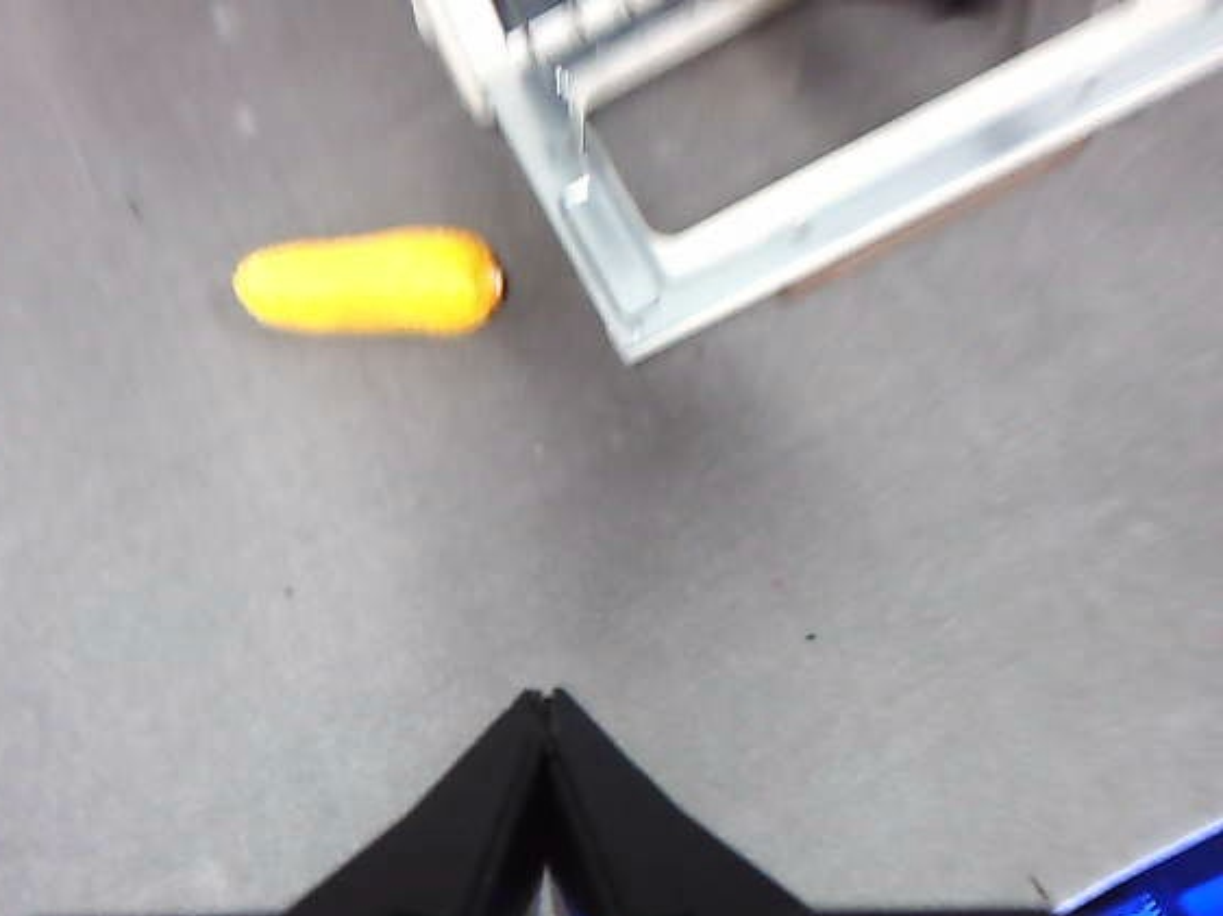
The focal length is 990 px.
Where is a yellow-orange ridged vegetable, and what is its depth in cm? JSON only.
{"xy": [368, 283], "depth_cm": 45.4}
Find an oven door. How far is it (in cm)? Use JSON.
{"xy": [856, 194], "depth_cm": 39.7}
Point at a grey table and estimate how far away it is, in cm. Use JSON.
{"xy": [155, 610], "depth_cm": 47.8}
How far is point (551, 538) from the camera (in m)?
0.440
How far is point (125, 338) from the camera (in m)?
0.527
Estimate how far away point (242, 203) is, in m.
0.534
